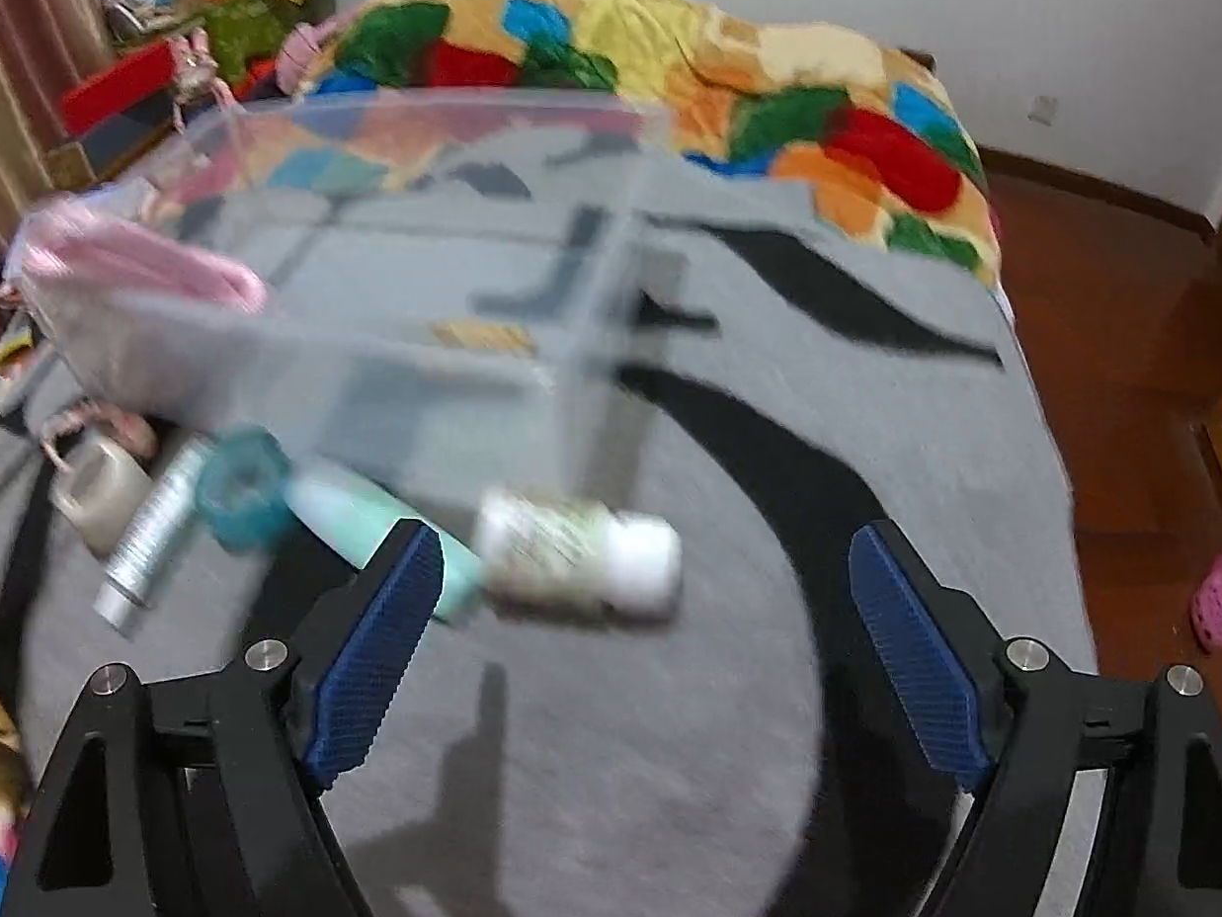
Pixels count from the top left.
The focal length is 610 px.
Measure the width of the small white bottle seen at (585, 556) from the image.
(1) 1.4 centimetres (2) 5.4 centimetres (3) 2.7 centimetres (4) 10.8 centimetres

(3) 2.7 centimetres

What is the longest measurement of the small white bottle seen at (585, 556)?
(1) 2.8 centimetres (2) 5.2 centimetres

(2) 5.2 centimetres

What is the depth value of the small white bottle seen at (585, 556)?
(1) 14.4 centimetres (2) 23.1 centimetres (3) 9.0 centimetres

(1) 14.4 centimetres

